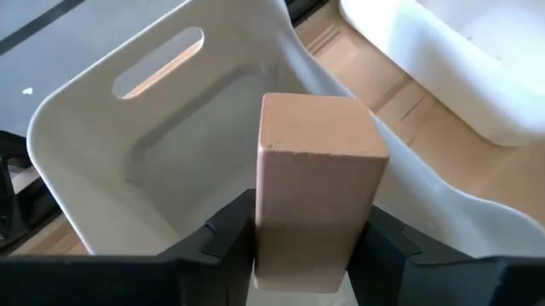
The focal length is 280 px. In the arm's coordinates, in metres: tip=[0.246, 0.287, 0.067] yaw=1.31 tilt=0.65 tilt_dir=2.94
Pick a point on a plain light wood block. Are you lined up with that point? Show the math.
Plain light wood block: at (317, 171)
Going straight down, the gripper lands at: (299, 203)
Error right in the image ≈ 0.003 m
Error up in the image ≈ 0.002 m
Image right, in the arm's axes = (cos(yaw), sin(yaw)) = (cos(1.31), sin(1.31)) = (0.258, 0.966)
Image up, in the arm's axes = (-sin(yaw), cos(yaw)) = (-0.966, 0.258)
Move = error right × image right + error up × image up = 0.003 × (0.258, 0.966) + 0.002 × (-0.966, 0.258) = (-0.001, 0.003) m
New position = tip + move = (0.246, 0.287) + (-0.001, 0.003) = (0.245, 0.290) m
Length of the move = √((-0.001)² + 0.003²) = 0.003 m
Lined up (within 0.02 m)? 0.003 < 0.02, so yes
